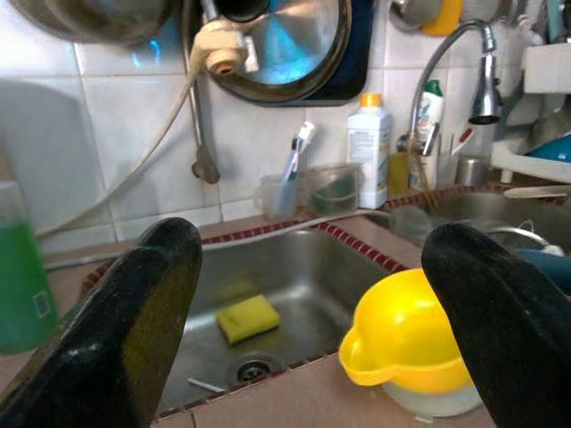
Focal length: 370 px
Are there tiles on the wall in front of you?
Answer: Yes
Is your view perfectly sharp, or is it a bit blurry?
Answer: A bit blurry
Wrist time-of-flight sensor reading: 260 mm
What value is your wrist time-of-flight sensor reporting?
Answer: 260 mm
What's the depth to the yellow sponge at (250,316) (centimeters)?
Answer: 62.5 centimetres
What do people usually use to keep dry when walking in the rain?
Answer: An umbrella or raincoat
Tell me how far into the scene point (382,350) sits, measured from the camera. (in centimeters)
Answer: 29.8 centimetres
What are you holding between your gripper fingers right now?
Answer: Nothing, it looks empty
